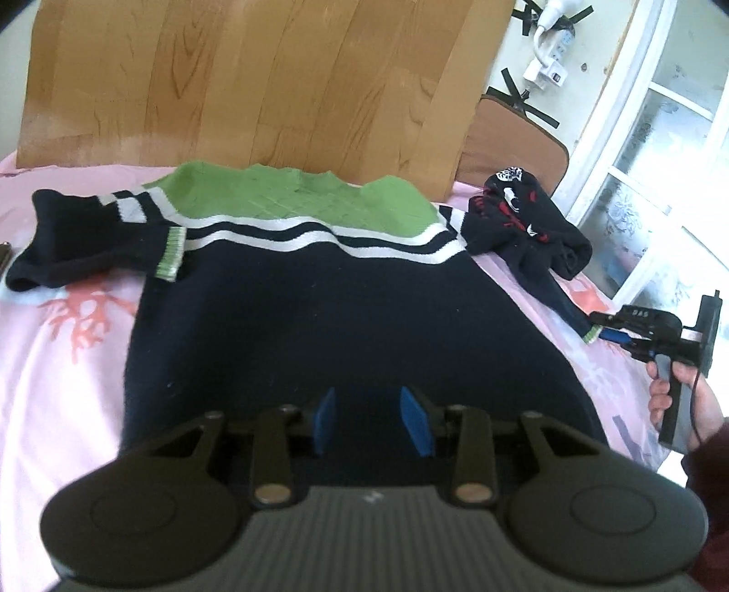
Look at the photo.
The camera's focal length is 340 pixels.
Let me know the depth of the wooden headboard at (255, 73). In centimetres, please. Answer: The wooden headboard at (255, 73) sits about 37.4 centimetres away.
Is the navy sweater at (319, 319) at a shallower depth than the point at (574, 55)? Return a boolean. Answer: true
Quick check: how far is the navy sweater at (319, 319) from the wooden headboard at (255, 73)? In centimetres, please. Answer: Estimated: 39.1 centimetres.
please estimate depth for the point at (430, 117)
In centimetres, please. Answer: I'd estimate 51.6 centimetres.
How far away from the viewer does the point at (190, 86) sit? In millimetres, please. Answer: It's about 347 millimetres away.
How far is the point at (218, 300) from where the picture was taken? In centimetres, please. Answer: It's about 21.9 centimetres away.
